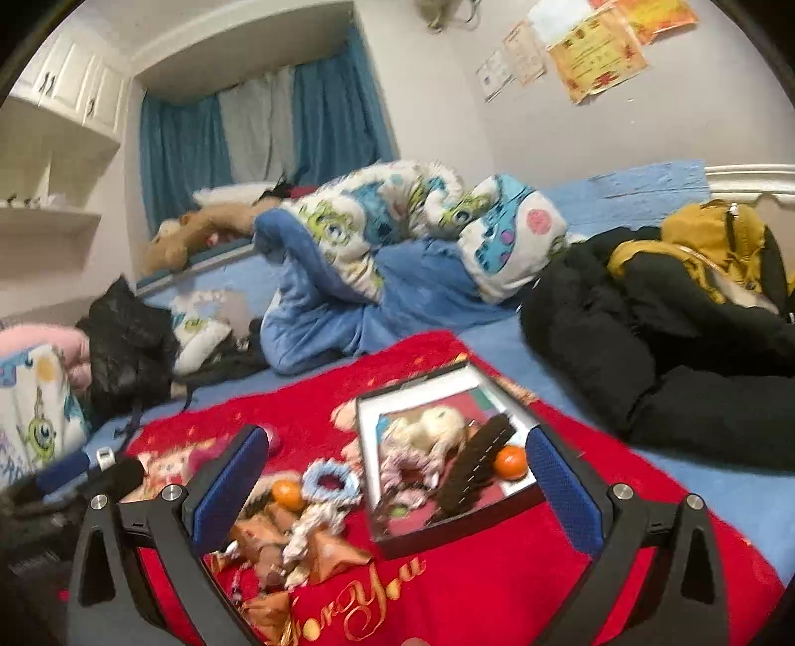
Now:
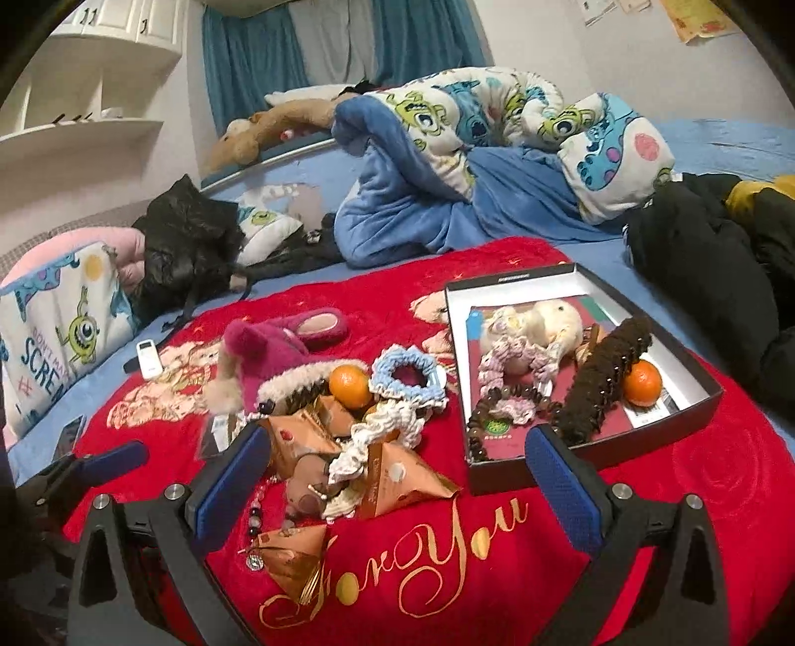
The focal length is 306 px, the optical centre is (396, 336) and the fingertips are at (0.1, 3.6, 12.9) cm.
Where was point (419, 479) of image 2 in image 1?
[343, 553]
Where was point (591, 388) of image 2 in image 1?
[459, 478]
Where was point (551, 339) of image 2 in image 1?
[435, 440]
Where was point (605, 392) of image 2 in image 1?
[472, 479]
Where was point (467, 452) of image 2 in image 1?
[378, 532]
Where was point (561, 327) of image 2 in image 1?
[443, 430]
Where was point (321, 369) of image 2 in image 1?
[265, 482]
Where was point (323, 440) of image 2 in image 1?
[275, 534]
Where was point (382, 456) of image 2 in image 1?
[316, 542]
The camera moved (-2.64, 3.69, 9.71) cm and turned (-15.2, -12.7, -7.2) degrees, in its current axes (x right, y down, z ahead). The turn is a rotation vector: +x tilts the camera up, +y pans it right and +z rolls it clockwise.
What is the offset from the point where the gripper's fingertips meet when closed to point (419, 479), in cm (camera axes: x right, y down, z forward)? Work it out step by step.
Match in image 1: (343, 553)
Lens distortion: too large to triangulate
Depth ≈ 16.8 cm
Right of the camera ≈ 1.4 cm
Down from the camera ≈ 8.5 cm
Offset = (right, down, depth) − fingertips = (1.4, 8.5, 16.8) − (0.1, 3.6, 12.9) = (1.3, 4.9, 3.9) cm
Would closing now pinch that exact spot? no
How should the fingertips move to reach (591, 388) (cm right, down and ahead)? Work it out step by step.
Match in image 1: (459, 478)
Lens distortion: too large to triangulate
Depth ≈ 17.7 cm
Right of the camera ≈ 13.4 cm
Down from the camera ≈ 3.6 cm
Offset = (right, down, depth) − fingertips = (13.4, 3.6, 17.7) − (0.1, 3.6, 12.9) = (13.3, 0.0, 4.8) cm
Would closing now pinch that exact spot? no
